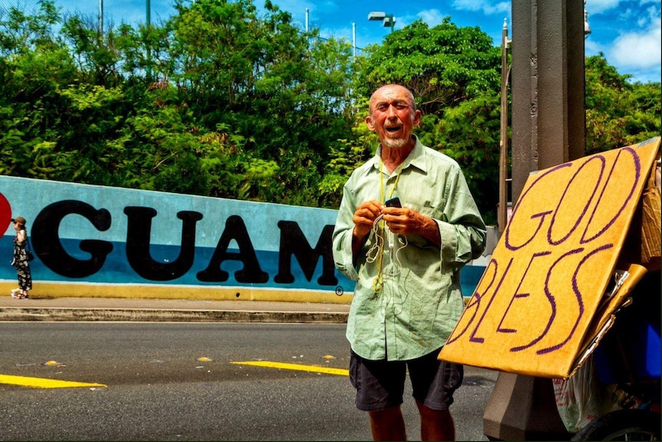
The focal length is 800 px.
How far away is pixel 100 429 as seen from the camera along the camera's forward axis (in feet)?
17.0

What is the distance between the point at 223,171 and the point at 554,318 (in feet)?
63.2

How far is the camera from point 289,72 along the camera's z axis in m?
27.0

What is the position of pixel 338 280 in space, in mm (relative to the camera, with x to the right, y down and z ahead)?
(180, 1477, 19766)

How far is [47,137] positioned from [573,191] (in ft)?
56.5

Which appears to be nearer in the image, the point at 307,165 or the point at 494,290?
the point at 494,290

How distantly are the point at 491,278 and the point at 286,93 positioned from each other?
23.9 meters

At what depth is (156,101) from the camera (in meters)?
22.6

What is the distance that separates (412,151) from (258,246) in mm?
15245

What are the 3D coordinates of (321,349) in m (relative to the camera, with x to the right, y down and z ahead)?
(-0.12, 1.56, 9.77)

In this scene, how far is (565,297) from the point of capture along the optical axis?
265 centimetres

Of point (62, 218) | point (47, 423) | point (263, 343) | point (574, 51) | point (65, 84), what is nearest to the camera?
point (574, 51)

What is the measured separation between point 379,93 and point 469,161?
82.6 feet

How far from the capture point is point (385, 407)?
3.22m

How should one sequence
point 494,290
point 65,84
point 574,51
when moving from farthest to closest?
point 65,84 > point 574,51 > point 494,290

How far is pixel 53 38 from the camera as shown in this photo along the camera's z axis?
2169 cm

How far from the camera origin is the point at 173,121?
21328mm

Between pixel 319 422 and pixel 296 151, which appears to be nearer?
pixel 319 422

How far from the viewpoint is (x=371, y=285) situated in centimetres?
328

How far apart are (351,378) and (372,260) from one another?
518 millimetres

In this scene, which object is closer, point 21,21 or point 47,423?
point 47,423

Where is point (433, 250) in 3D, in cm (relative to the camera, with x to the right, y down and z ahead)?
(41, 12, 324)

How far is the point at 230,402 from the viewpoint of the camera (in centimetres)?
615
